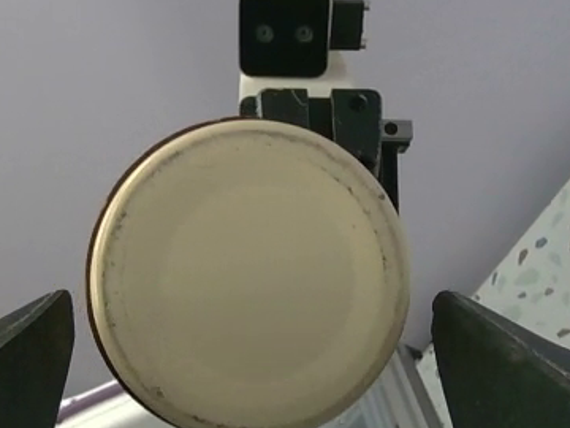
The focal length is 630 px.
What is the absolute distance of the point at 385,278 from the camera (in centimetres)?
12.3

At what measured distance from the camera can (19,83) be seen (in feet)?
1.962

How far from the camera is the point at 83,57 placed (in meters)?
0.595

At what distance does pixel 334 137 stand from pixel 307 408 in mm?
152

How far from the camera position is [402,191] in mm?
711

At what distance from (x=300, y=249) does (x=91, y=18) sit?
528mm

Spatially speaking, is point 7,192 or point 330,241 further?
point 7,192

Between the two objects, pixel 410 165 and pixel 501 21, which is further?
pixel 410 165

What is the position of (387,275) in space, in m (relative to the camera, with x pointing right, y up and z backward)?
(0.020, -0.012, -0.123)

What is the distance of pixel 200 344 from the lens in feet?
0.393

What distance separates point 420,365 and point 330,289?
0.704 m

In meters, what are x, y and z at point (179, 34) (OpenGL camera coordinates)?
(-0.101, 0.171, -0.596)

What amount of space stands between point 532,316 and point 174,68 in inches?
17.40

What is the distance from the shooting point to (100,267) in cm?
11.6

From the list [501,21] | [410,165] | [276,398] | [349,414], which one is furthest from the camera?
[349,414]

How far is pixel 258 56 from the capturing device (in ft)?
0.954

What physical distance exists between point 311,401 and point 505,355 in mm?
39

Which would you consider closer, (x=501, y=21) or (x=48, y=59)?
(x=48, y=59)

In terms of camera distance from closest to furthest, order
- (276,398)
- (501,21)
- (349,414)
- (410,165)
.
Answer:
1. (276,398)
2. (501,21)
3. (410,165)
4. (349,414)

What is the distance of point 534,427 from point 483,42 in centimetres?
60.6

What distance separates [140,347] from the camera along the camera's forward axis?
0.387ft

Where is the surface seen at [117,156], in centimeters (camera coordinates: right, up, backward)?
(-17.5, 6.0, -64.7)

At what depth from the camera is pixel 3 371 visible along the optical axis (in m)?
0.107
